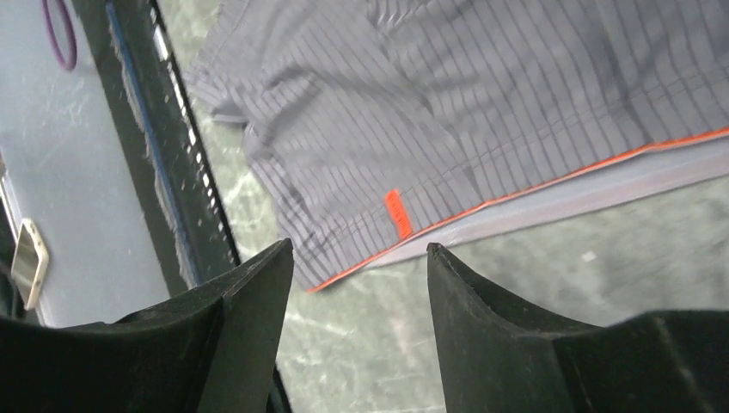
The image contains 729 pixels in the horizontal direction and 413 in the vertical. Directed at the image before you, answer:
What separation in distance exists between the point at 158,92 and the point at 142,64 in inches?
1.45

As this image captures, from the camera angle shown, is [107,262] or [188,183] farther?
[107,262]

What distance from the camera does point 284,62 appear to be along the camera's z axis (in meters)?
0.262

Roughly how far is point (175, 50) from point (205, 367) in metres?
0.335

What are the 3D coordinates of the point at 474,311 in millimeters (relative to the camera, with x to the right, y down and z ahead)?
(22, 23, 81)

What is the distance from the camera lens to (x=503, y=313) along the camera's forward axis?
7.8 cm

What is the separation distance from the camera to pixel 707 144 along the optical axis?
0.491 feet

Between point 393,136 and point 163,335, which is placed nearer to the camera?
point 163,335

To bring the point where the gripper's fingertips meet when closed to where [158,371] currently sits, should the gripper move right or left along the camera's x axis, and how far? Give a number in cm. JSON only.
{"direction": "left", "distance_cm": 2.7}

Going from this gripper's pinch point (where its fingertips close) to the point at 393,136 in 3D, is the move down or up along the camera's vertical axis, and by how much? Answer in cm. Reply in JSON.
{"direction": "up", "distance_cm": 6.0}

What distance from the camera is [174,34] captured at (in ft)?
1.064

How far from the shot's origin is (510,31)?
7.16 inches

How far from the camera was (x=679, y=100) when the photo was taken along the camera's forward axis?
0.152 metres

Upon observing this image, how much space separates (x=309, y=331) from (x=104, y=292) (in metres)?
0.346

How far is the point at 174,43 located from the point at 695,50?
361mm

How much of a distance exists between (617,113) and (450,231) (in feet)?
0.324

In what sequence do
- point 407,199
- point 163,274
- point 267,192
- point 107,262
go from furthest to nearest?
point 107,262 → point 163,274 → point 267,192 → point 407,199

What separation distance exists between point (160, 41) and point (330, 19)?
0.197 m

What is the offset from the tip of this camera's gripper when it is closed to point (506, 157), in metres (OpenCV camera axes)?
(0.075, -0.043, 0.042)

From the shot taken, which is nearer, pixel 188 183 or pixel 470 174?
pixel 470 174

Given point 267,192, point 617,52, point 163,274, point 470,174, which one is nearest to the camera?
point 617,52

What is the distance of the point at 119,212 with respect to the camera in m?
0.416

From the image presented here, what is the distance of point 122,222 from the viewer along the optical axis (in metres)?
0.415

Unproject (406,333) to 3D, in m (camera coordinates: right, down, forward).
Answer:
(0.022, 0.083, 0.239)

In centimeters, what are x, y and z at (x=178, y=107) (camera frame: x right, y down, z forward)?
(-17.4, -8.7, 33.5)

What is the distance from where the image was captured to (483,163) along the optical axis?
7.79 inches

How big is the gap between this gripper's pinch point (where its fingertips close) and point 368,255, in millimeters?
99
